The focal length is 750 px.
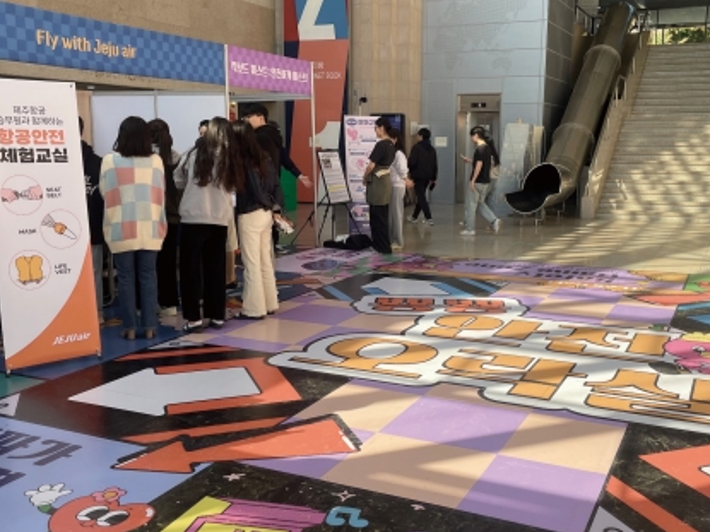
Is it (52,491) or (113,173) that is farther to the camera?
(113,173)

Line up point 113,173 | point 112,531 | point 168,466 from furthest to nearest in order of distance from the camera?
point 113,173
point 168,466
point 112,531

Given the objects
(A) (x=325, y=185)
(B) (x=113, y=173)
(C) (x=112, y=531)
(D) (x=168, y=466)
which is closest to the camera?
(C) (x=112, y=531)

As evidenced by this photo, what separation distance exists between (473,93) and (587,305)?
9.86 m

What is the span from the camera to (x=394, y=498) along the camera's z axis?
3030 mm

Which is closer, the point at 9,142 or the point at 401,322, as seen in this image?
the point at 9,142

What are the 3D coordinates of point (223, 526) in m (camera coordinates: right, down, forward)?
(-0.49, 0.97, 2.83)

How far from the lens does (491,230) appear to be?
38.8 ft

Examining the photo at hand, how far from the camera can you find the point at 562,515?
2.87m

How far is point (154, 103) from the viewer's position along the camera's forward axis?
7.25m

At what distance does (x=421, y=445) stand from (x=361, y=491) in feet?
1.86

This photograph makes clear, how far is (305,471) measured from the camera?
3.31 meters

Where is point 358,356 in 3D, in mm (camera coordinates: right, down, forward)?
(25, 611, 5060)

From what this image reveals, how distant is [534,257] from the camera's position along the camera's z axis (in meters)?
9.17

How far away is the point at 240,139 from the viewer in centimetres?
576

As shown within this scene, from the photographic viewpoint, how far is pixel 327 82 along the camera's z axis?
1569cm

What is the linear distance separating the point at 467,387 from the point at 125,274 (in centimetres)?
259

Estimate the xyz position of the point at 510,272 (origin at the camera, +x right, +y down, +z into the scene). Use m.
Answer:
(1.70, 0.08, 8.15)

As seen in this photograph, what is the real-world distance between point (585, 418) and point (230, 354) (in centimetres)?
241

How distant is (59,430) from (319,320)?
2586 millimetres

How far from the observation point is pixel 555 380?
451cm

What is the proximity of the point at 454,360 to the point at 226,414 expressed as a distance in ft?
5.42

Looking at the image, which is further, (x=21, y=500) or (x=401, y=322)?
(x=401, y=322)
